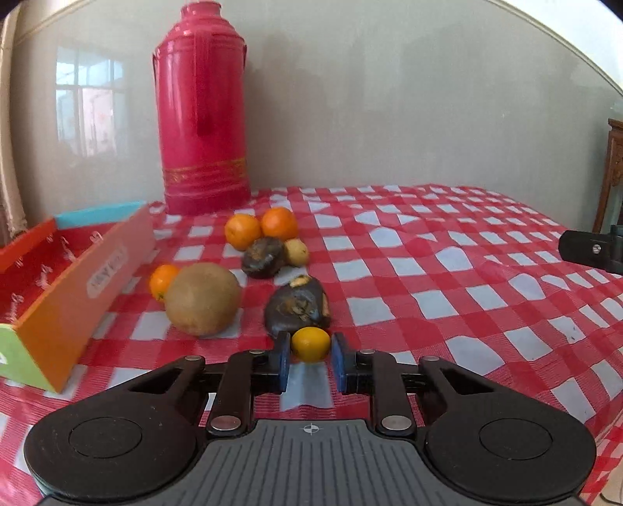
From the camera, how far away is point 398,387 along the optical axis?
7.7 centimetres

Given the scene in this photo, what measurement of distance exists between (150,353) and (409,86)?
57.6 centimetres

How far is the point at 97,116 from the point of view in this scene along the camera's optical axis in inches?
15.39

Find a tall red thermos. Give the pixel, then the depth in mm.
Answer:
(201, 113), 306 mm

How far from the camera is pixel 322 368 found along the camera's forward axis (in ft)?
0.495

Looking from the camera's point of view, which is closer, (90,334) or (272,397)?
(272,397)

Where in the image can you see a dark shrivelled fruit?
[298, 308]

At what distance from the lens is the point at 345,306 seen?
0.201 m

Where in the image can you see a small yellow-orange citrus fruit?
[310, 343]

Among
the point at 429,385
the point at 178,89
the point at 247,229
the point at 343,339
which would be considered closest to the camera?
the point at 429,385

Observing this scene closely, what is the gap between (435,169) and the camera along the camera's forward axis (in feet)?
1.766

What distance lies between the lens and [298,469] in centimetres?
4.6

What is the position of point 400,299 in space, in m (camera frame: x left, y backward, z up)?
(-0.066, -0.207, -0.023)

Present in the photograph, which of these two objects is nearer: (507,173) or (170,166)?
(170,166)

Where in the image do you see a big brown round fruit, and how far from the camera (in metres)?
(203, 299), 0.158 metres

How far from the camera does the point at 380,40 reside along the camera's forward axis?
1.336 ft

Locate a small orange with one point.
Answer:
(164, 280)

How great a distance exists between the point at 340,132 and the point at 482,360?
1.497ft

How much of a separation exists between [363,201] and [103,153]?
1.643ft

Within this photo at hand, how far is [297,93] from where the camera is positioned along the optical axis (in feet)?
1.458

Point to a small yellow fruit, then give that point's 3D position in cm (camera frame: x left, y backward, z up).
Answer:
(297, 252), at (1.2, -24.3, 1.3)

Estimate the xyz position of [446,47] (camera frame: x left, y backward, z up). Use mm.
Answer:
(-273, -416, 448)

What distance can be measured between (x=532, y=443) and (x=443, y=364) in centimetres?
4.8
